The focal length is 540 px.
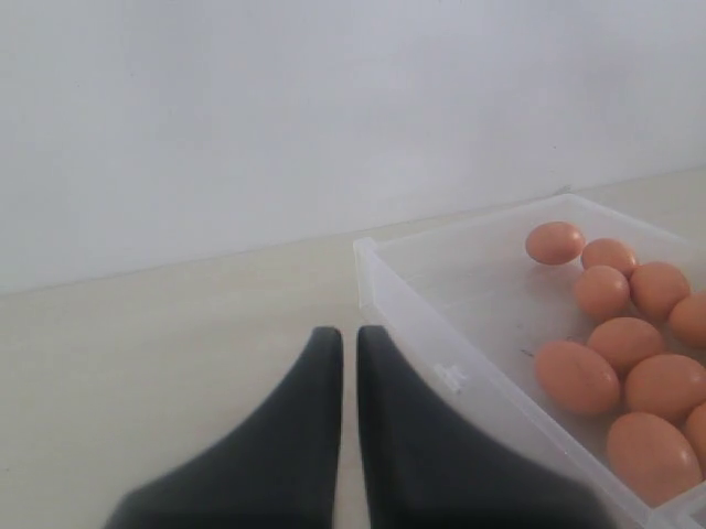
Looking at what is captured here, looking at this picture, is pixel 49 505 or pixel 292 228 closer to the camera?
pixel 49 505

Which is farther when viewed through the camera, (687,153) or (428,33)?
(687,153)

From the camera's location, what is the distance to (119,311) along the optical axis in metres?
0.54

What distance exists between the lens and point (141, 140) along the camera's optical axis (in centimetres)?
54.5

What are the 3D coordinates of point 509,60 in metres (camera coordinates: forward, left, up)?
(0.592, -0.171, 0.195)

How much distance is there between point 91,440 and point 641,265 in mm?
424

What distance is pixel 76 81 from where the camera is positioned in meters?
0.51

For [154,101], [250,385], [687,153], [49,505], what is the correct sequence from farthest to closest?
[687,153], [154,101], [250,385], [49,505]

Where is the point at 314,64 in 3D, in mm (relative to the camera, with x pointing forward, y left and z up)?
(549, 36, 177)

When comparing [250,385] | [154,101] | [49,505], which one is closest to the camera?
[49,505]

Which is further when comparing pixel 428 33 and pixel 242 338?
pixel 428 33

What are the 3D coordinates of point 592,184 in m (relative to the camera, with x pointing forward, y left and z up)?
(0.684, -0.303, 0.069)

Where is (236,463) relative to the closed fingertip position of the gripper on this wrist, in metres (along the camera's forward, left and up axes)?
(-0.054, 0.015, 0.005)

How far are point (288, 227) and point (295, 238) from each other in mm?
17

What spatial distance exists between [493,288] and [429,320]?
102mm

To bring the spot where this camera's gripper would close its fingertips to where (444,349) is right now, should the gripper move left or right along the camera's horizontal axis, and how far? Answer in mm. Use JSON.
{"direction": "right", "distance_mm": 62}

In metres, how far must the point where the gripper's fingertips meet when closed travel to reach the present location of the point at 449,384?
0.26

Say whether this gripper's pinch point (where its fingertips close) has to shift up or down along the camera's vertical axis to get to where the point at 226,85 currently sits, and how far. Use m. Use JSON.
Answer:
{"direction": "up", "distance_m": 0.185}

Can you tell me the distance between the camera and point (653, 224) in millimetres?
570

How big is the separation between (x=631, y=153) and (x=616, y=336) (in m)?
0.41

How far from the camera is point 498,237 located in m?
0.47

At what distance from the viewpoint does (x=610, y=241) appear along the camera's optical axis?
43.4 centimetres

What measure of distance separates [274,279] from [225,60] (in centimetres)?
22.1

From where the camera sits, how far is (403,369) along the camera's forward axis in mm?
95

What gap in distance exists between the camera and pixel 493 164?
2.107 feet

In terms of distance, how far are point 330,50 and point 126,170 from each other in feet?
0.79

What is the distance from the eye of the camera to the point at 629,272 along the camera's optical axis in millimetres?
412
